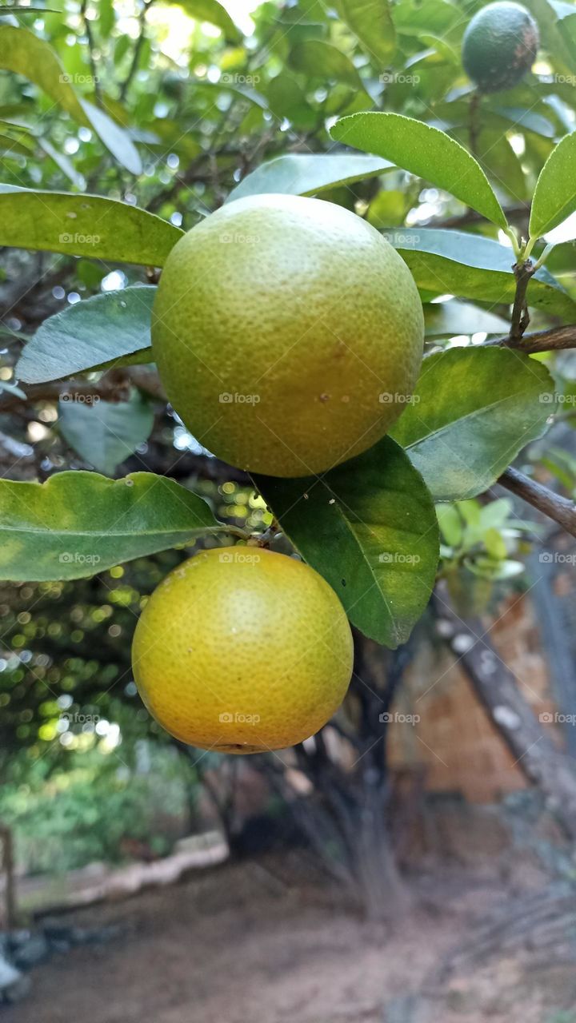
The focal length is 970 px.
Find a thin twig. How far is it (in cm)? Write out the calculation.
Pixel: (520, 299)
Edge pixels: (517, 340), (525, 260)
Size in the image = √((525 − 517)² + (340 − 260)²) = 80 px
True size ≈ 2.0 cm
Distance from the camera = focal length × true size / size in the image = 970 × 2.0 / 80 = 24.2 cm
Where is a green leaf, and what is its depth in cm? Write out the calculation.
Pixel: (365, 537)
Edge pixels: (328, 474), (414, 623)
Size in the image = √((414 − 328)² + (623 − 474)²) = 172 px
True size ≈ 3.9 cm
Distance from the camera = focal length × true size / size in the image = 970 × 3.9 / 172 = 22.0 cm
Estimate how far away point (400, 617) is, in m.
0.22
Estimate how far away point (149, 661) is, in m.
0.22
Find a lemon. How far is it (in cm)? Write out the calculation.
Pixel: (287, 333)
Edge pixels: (248, 197), (324, 471)
Size in the image = √((324 − 248)² + (471 − 197)²) = 284 px
True size ≈ 5.7 cm
Distance from the camera = focal length × true size / size in the image = 970 × 5.7 / 284 = 19.5 cm
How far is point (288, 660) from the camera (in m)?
0.21
